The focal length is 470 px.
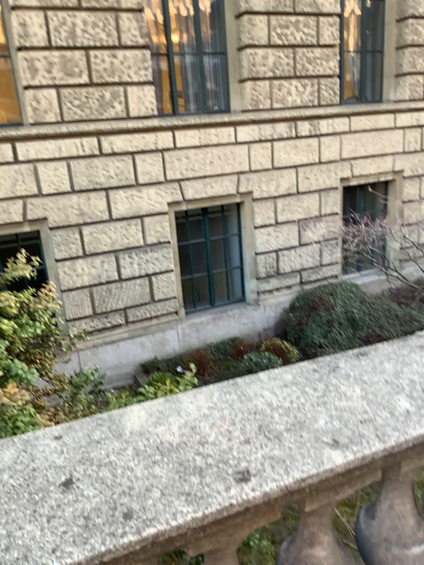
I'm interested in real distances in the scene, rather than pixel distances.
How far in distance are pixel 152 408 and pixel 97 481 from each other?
23cm

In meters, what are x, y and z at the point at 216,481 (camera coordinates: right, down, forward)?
(0.01, 0.34, 0.76)

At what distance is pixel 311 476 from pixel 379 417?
217 millimetres

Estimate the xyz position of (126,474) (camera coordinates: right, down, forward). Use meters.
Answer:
(-0.14, 0.33, 0.77)

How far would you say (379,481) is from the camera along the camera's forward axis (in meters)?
1.19

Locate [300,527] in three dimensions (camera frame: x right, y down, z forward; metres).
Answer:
(0.21, 0.60, 1.12)

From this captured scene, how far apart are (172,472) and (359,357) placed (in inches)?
22.4

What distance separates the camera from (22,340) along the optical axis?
2055mm

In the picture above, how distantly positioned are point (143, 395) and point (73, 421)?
0.46 metres

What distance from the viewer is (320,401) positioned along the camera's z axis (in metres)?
0.96

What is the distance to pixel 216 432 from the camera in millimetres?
868

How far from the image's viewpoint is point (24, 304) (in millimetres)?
1990

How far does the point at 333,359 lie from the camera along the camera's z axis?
3.69 ft

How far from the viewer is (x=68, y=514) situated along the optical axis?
695 mm

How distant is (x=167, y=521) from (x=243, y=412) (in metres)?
0.28

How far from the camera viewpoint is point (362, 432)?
87 centimetres

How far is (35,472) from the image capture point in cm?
77
